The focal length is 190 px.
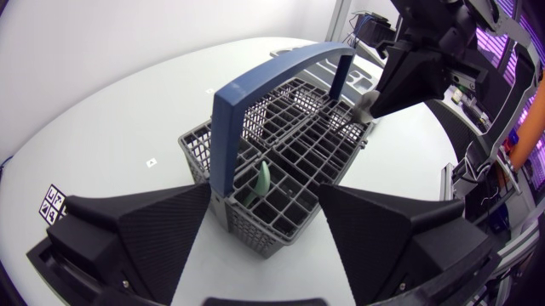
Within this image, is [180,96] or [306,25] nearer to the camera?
[180,96]

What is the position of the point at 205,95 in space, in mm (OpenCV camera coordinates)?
(-141, -103, 439)

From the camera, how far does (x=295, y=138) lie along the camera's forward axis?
207 mm

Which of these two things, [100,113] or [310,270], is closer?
[310,270]

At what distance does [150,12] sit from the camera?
412 millimetres

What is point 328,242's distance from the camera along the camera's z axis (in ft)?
0.795

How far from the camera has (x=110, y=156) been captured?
282mm

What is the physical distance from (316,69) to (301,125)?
38.5cm

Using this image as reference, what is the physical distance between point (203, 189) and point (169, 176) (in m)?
0.224

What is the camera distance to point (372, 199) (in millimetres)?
63

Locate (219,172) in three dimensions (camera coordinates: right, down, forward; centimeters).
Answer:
(-3.1, 2.4, 13.1)

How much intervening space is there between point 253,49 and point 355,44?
0.987m

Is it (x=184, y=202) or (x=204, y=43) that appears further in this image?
(x=204, y=43)

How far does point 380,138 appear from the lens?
421mm

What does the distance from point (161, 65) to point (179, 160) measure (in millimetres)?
394

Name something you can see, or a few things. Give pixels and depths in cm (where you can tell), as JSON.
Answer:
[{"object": "small black-and-white marker", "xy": [52, 204]}, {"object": "basket", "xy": [281, 161], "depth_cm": 18.7}]

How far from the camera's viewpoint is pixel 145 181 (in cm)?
26.7

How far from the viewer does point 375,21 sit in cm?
101.3
